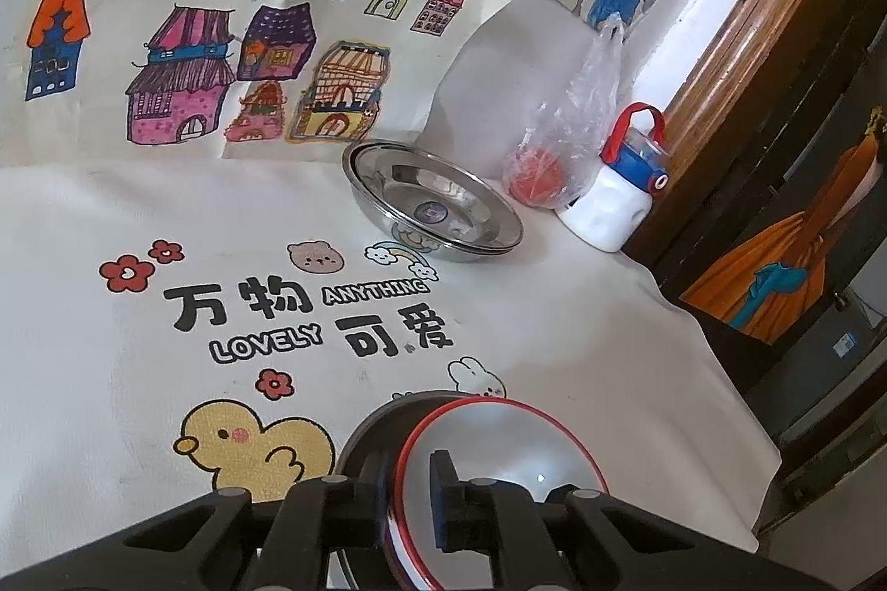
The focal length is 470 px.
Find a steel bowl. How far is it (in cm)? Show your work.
Pixel: (432, 206)
Edges: (342, 161), (514, 247)
Span in the image = sqrt((514 - 342)**2 + (247 - 161)**2) = 192 px
Real span ~ 15.8 cm
Distance = focal length * real span / span in the image = 470 * 15.8 / 192 = 38.7 cm
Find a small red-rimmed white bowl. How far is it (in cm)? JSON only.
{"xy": [502, 439], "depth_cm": 18.3}
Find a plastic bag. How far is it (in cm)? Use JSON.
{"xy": [555, 163], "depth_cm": 50.6}
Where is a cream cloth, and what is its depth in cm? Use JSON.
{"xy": [50, 391], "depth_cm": 16.6}
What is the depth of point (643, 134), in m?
0.494
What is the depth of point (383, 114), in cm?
40.1
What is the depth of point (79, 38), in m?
0.196
